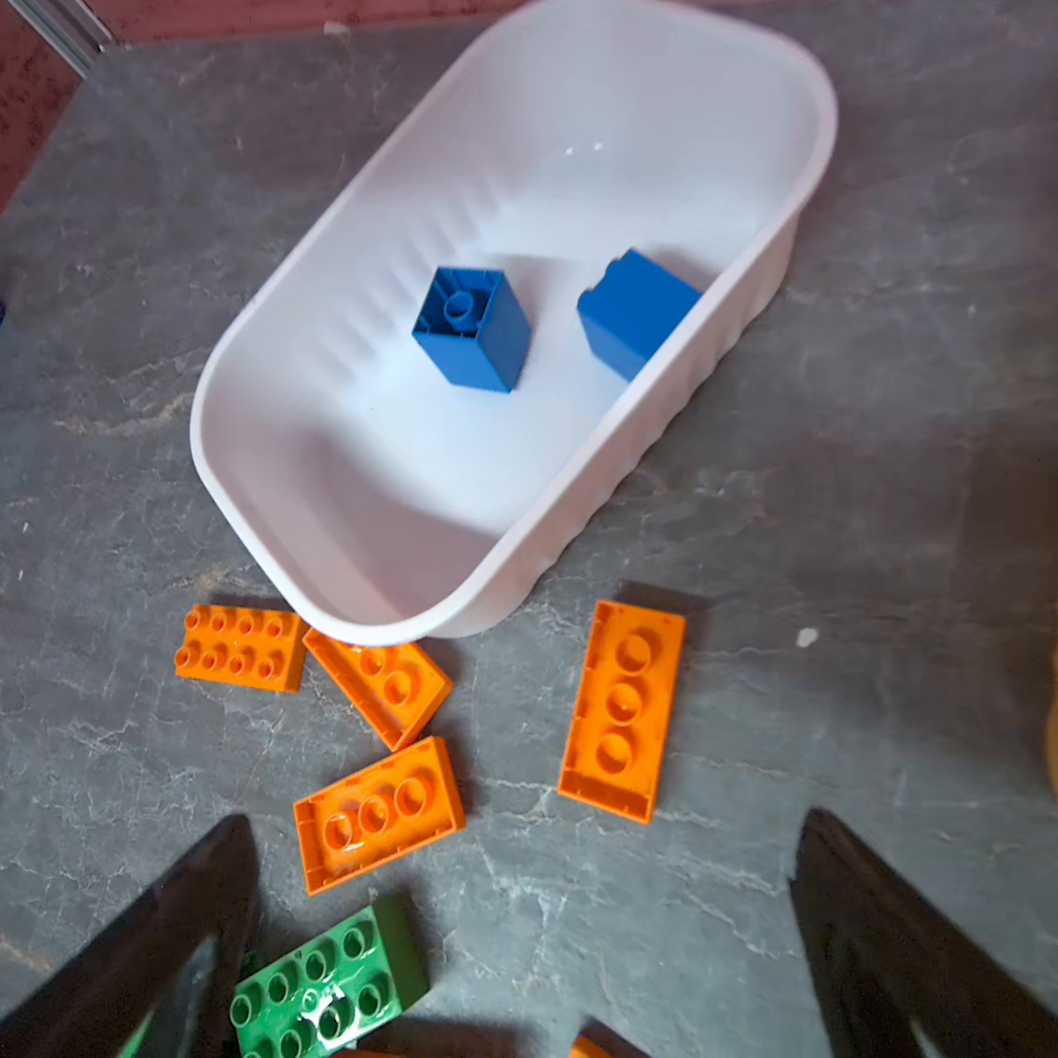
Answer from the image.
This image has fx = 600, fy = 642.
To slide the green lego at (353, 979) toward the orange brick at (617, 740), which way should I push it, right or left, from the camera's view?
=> right
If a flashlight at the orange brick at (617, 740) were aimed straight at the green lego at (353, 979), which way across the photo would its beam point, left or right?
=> left
